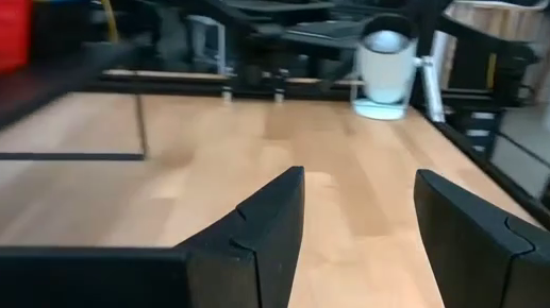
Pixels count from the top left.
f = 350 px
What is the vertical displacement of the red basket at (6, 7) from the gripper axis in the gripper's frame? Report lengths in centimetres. 4.9 cm up
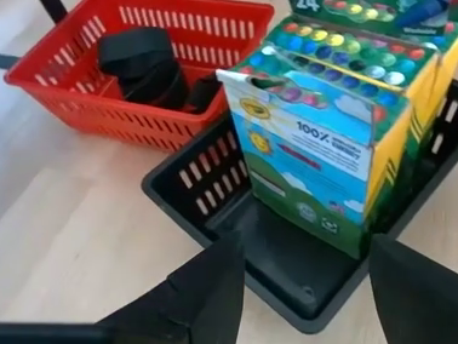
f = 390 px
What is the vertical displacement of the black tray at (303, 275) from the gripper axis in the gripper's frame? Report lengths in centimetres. 6.7 cm down
